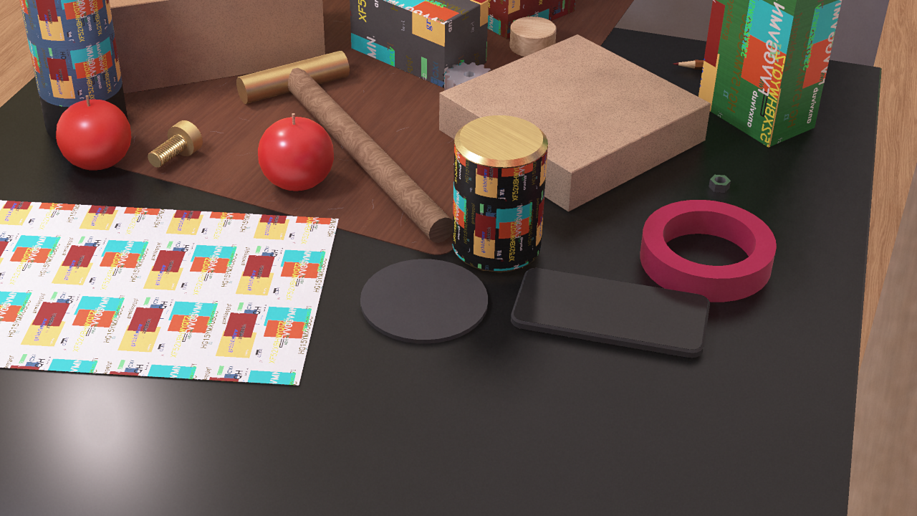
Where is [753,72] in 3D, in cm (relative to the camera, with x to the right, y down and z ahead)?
(27.3, -17.2, 121.8)

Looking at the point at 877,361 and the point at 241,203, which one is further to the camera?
the point at 877,361

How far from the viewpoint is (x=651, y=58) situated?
53.94 inches

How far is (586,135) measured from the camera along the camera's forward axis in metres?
1.168

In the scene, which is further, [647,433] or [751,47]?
[751,47]

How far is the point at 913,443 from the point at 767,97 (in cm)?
34.6

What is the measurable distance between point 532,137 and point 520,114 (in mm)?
162

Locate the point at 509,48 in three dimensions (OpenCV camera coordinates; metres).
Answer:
(0.054, -0.220, 1.380)

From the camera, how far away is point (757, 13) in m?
1.188

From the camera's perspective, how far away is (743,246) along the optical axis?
1107mm

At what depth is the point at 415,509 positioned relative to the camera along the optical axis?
34.39 inches

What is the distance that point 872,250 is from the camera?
2.170m

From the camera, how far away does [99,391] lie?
95.8 centimetres

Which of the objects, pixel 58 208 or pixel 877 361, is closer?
pixel 58 208

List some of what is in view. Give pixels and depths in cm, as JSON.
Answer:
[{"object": "phone", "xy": [612, 312], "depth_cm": 102.7}, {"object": "box", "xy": [584, 115], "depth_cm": 119.4}]

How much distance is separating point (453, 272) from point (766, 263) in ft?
0.827

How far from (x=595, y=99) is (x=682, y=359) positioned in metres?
0.316

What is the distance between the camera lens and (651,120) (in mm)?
1189
